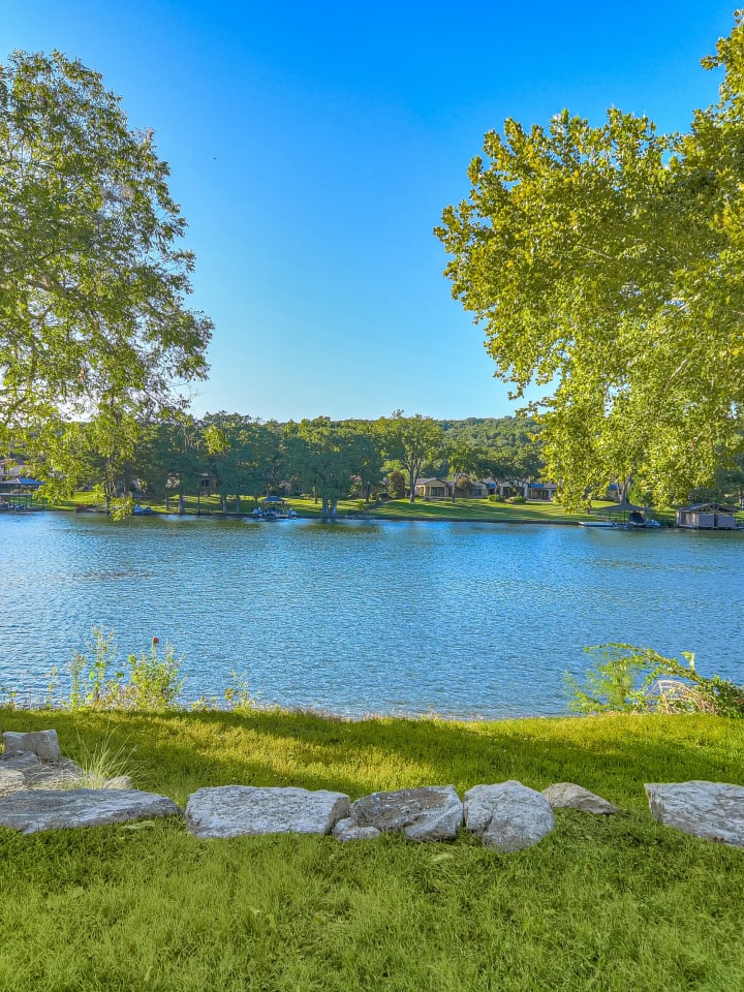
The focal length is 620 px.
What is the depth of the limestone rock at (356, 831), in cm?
363.9
